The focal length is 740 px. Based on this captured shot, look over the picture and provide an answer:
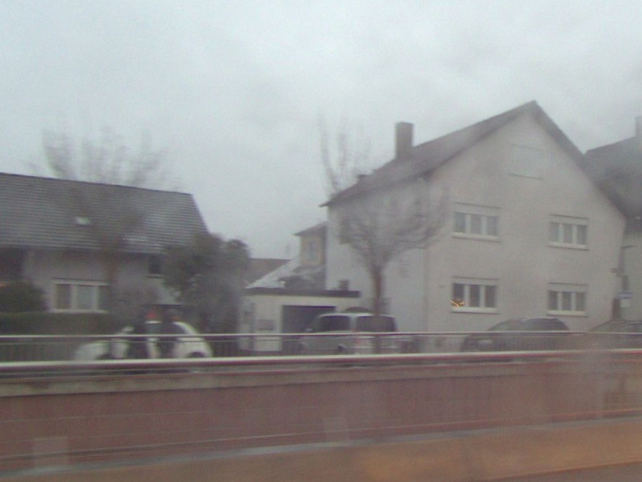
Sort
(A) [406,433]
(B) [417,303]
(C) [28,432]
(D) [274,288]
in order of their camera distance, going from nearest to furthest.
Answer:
1. (C) [28,432]
2. (A) [406,433]
3. (B) [417,303]
4. (D) [274,288]

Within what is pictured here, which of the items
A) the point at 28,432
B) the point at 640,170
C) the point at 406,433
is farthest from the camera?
the point at 640,170

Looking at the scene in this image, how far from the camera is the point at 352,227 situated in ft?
60.5

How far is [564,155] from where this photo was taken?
31.0 m

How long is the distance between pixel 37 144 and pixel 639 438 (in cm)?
1223

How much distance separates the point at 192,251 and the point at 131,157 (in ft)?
55.0

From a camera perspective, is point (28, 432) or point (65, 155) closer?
point (28, 432)

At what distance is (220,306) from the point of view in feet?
103

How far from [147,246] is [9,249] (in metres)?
5.79

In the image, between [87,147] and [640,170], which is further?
[640,170]

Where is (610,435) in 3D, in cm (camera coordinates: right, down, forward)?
(270, 175, 656)

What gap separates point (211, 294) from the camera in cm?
3144

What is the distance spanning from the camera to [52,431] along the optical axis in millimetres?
12619

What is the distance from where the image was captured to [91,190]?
53.0 feet

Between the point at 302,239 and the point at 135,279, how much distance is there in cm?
1069

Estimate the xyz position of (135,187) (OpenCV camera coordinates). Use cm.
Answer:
(-356, -96, 1514)

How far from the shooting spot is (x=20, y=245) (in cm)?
3236

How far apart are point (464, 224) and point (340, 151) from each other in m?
11.6

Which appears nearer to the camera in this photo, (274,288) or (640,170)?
(274,288)

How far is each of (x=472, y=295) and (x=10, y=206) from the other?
20174 millimetres

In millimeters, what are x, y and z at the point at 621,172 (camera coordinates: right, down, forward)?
(16519, -3641, 39521)

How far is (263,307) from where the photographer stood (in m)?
30.1

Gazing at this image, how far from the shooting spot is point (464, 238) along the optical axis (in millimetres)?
28715
